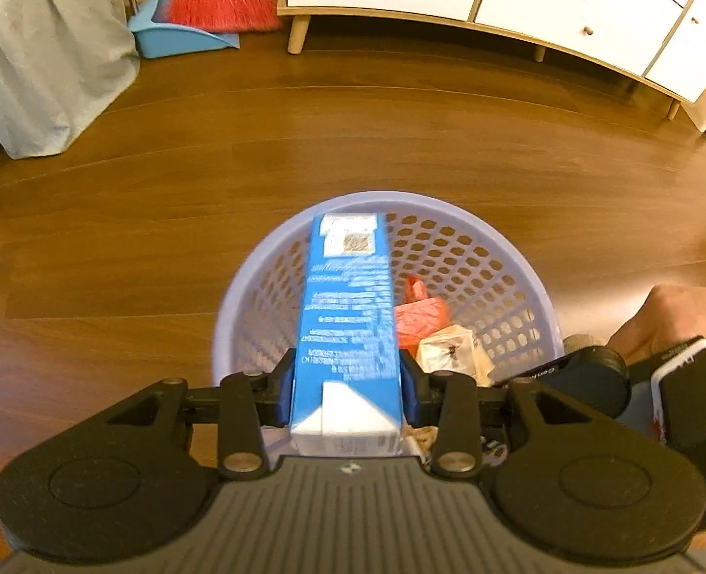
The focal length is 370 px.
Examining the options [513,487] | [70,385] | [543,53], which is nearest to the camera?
[513,487]

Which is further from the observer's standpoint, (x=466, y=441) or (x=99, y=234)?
(x=99, y=234)

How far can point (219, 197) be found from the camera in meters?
0.496

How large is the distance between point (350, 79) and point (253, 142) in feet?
0.879

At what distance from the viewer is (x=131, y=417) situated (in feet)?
0.245

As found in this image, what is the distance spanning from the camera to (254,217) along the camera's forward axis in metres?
0.485

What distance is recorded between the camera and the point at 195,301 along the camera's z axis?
1.379 feet

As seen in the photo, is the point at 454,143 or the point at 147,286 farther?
the point at 454,143

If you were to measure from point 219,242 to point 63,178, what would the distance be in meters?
0.376

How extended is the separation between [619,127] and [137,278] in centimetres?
117.9

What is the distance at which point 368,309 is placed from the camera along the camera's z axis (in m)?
0.138

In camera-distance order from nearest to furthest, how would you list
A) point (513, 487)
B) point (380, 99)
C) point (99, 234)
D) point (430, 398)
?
1. point (513, 487)
2. point (430, 398)
3. point (99, 234)
4. point (380, 99)

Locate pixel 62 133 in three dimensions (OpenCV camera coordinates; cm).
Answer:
(-56.9, -29.1, 49.7)

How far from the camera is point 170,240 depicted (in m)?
0.456

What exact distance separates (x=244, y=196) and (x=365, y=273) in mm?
405

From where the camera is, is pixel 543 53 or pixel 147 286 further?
pixel 543 53

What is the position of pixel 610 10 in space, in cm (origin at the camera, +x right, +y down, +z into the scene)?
(62.7, -65.6, 51.8)

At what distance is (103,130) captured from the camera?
21.66 inches

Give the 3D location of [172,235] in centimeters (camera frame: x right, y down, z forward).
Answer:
(-25.0, -6.9, 46.0)

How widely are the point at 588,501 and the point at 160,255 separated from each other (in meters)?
0.505

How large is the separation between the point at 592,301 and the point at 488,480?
542 millimetres

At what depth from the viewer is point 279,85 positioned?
2.077 ft

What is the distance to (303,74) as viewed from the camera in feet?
2.164
